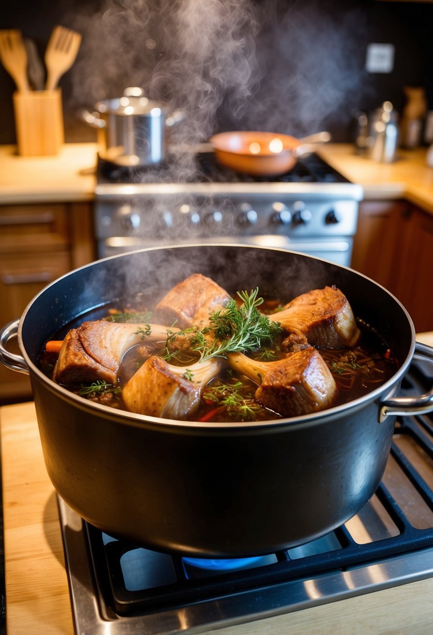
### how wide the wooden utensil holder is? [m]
0.14 meters

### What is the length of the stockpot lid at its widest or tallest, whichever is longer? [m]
0.20 meters

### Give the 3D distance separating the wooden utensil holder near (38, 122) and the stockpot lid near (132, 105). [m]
0.27 meters

